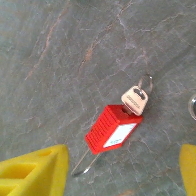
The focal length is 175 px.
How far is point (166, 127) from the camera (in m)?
0.16
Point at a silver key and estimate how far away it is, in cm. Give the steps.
Pixel: (134, 99)
Opposite edges: (128, 89), (143, 109)
Apparent size = sqrt((143 - 128)^2 + (109 - 89)^2) = 25 px
Real size ≈ 2.3 cm
Distance = focal length * real size / apparent size = 175 * 2.3 / 25 = 16.1 cm
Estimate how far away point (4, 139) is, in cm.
38.3
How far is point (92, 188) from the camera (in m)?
0.21
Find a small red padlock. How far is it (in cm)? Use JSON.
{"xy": [112, 129], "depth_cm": 15.0}
